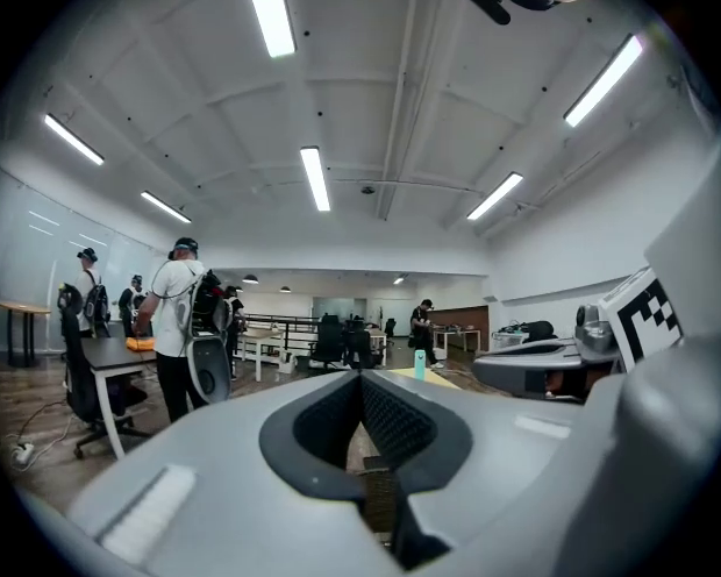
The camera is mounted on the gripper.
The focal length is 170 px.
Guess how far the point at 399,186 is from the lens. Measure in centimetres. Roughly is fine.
The camera is 291 centimetres from the point at 399,186.

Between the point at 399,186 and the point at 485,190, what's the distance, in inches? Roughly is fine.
Best guess: 65 inches.

